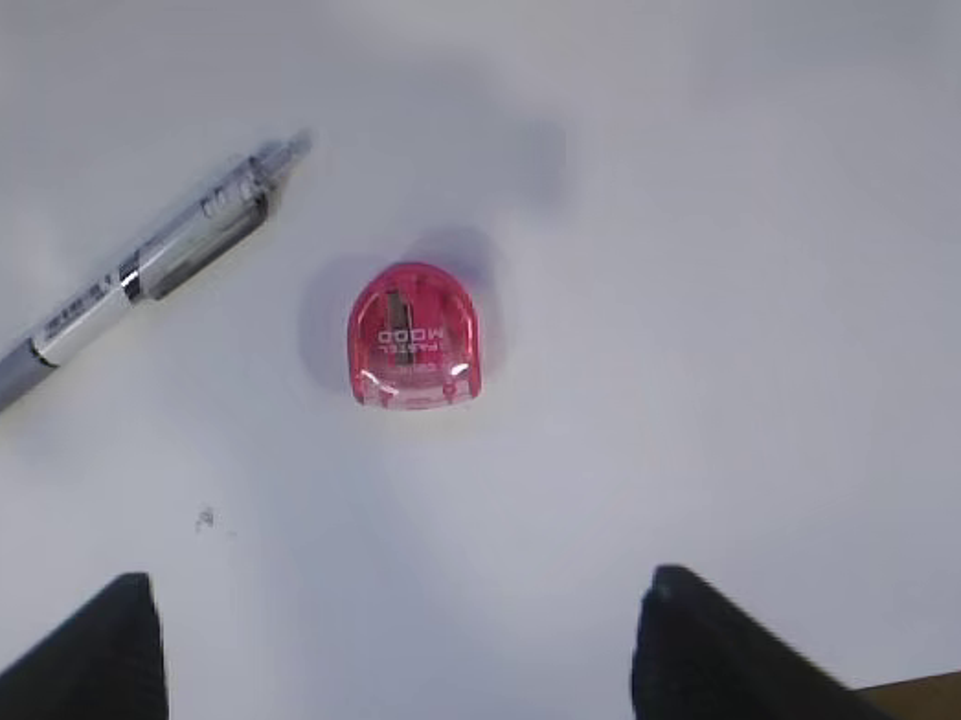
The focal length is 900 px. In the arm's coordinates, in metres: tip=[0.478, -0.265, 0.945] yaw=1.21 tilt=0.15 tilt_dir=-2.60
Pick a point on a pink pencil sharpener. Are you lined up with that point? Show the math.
Pink pencil sharpener: pixel (412, 338)
Spot straight below the gripper: (441, 344)
Error right in the picture ≈ -0.008 m
Error up in the picture ≈ 0.001 m
Picture right, in the arm's axes = (cos(yaw), sin(yaw)) = (cos(1.21), sin(1.21)) = (0.353, 0.936)
Picture up, in the arm's axes = (-sin(yaw), cos(yaw)) = (-0.936, 0.353)
Move = error right × picture right + error up × picture up = -0.008 × (0.353, 0.936) + 0.001 × (-0.936, 0.353) = (-0.004, -0.007) m
New position = tip + move = (0.478, -0.265) + (-0.004, -0.007) = (0.474, -0.272) m
Distance to move = √((-0.004)² + (-0.007)²) = 0.008 m
Lined up (within 0.02 m)? 0.008 < 0.02, so yes
